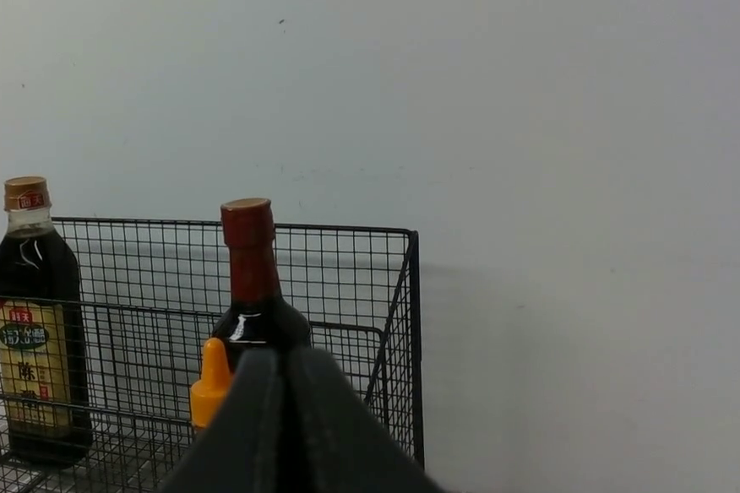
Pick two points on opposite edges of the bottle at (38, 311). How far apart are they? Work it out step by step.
True size ≈ 25.9 cm
Endpoints: (23, 177), (56, 466)
Size in the image = √((56 - 23)² + (466 - 177)²) = 291 px
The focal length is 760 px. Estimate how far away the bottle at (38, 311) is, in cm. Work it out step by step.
Depth = focal length · true size / size in the image = 760 · 25.9 / 291 = 67.6 cm
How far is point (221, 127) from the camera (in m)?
0.641
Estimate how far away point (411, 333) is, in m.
0.593
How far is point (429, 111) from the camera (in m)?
0.572
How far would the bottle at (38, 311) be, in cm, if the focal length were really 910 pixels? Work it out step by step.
Depth = focal length · true size / size in the image = 910 · 25.9 / 291 = 81.0 cm
